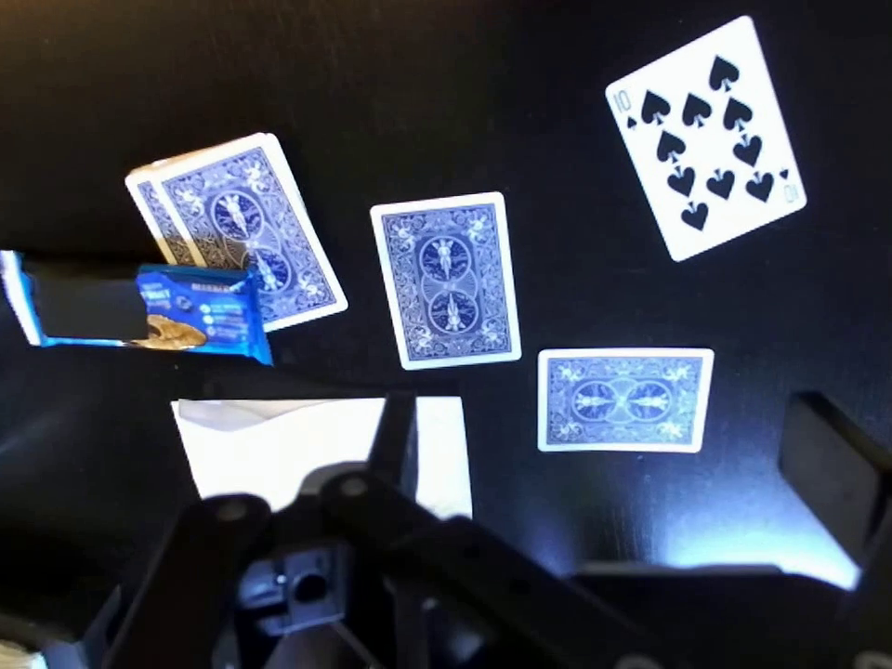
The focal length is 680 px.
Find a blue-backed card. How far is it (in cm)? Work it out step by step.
Location: (623, 396)
Edge pixels: (539, 400), (707, 400)
Apparent size = 707 - 539 = 168 px
Physical size ≈ 9.0 cm
Distance = focal length · physical size / apparent size = 680 · 9.0 / 168 = 36.4 cm
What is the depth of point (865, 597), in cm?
8.0
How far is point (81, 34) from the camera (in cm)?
30.3
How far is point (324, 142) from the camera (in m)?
0.318
